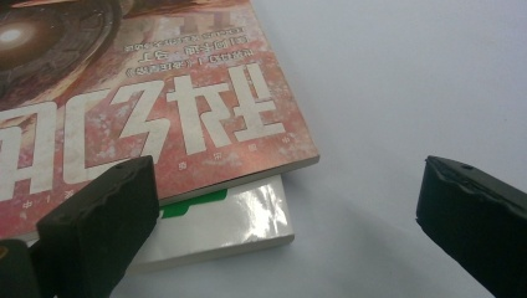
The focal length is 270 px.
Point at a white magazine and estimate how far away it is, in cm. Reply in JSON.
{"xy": [242, 217], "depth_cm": 9.7}
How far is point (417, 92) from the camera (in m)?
0.151
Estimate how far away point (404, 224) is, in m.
0.115
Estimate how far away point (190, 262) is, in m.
0.100
